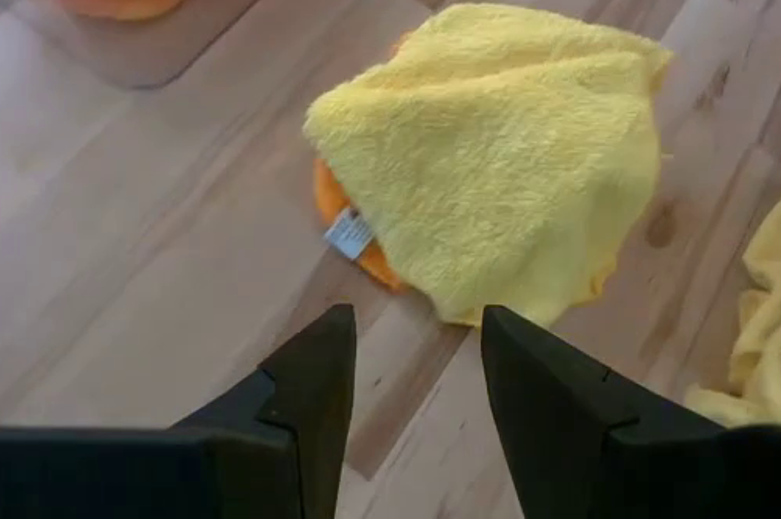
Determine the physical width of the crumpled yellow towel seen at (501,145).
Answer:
17.0 centimeters
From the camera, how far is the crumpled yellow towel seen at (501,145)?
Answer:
23.5 centimeters
